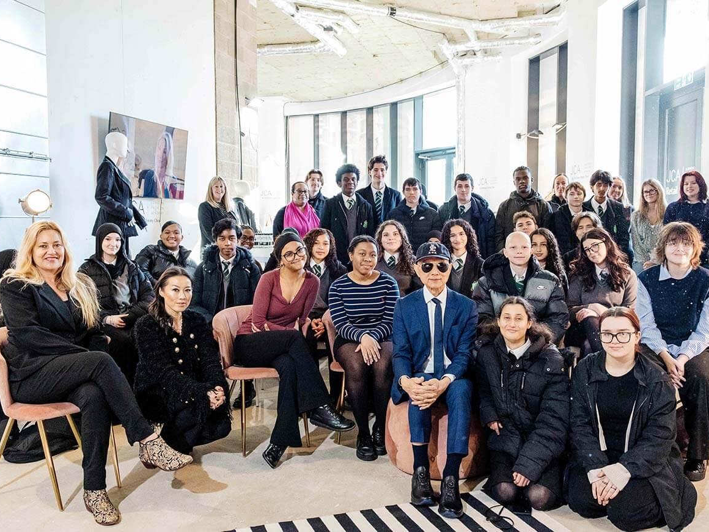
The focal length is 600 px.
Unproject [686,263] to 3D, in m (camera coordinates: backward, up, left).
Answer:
(-3.27, 0.01, -1.82)

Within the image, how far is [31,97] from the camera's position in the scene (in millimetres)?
4695

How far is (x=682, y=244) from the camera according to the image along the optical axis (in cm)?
324

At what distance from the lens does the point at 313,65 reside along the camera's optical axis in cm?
1135

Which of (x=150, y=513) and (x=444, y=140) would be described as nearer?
(x=150, y=513)

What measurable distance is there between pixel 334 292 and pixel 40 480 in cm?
182

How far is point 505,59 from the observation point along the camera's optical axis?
9922 mm

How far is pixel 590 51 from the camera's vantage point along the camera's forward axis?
7.40 m

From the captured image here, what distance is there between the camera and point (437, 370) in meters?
3.05

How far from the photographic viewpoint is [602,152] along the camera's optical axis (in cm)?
738

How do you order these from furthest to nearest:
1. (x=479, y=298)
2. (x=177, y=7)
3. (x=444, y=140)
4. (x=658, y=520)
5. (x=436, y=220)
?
1. (x=444, y=140)
2. (x=177, y=7)
3. (x=436, y=220)
4. (x=479, y=298)
5. (x=658, y=520)

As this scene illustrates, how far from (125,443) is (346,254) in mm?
2354

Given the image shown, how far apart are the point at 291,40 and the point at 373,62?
199 centimetres

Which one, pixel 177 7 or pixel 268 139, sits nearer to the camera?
pixel 177 7

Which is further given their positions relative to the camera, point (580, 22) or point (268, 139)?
point (268, 139)

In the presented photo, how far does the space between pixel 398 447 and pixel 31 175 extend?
142 inches

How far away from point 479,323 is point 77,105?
401 cm

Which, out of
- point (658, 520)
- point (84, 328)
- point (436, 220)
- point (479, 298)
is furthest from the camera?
point (436, 220)

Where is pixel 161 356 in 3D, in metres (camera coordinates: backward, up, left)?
(-3.01, -0.45, 0.97)

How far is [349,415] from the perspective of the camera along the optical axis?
4.00 meters

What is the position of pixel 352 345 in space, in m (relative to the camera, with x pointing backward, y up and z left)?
(-3.43, -0.45, 0.01)

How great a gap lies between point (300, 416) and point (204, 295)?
1192mm

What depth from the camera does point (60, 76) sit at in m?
5.10
